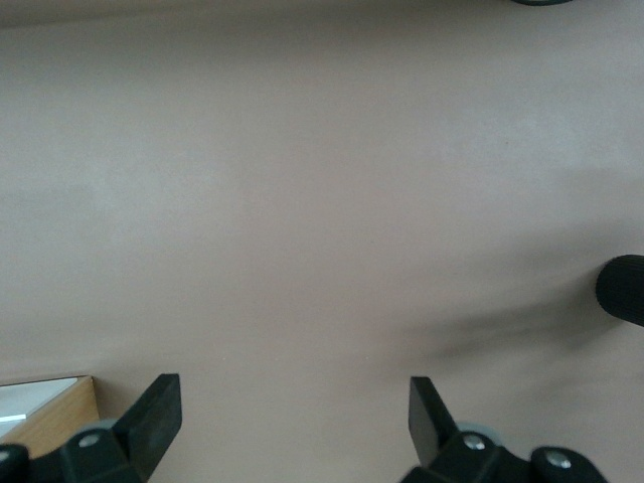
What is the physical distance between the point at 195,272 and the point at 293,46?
0.333m

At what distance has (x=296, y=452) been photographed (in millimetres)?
574

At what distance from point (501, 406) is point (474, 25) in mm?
545

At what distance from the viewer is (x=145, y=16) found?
0.506m

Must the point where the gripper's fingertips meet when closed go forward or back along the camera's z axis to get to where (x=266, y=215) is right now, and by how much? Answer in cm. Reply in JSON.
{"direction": "forward", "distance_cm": 37.4}

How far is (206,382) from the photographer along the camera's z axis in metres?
0.559

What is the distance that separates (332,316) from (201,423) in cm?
24.8

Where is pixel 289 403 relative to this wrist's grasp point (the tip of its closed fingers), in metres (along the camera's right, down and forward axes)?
(-0.041, 0.173, 0.402)

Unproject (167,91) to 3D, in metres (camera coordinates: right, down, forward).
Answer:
(-0.210, -0.203, 0.517)

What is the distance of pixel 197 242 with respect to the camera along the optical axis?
1.765ft

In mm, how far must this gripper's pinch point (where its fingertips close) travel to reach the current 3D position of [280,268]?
386

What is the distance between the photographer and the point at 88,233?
53.3cm

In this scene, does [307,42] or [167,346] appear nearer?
[307,42]

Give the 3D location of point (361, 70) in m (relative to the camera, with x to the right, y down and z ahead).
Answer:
(0.050, -0.232, 0.523)

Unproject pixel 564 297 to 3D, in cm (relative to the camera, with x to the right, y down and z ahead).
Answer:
(35.1, 8.0, 56.6)

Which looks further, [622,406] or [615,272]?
[622,406]

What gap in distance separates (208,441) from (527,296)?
1.681 feet

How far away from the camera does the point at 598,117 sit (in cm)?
54.1

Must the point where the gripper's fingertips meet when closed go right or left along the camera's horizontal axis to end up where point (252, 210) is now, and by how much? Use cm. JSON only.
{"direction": "left", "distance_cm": 8.9}

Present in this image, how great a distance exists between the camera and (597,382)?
581 mm

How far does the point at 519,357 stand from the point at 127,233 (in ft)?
1.939

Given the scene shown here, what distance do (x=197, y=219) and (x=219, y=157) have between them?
0.297 feet

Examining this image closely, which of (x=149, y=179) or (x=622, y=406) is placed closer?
(x=149, y=179)

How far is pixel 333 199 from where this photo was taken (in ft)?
1.768

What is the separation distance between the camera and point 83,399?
52.4 cm
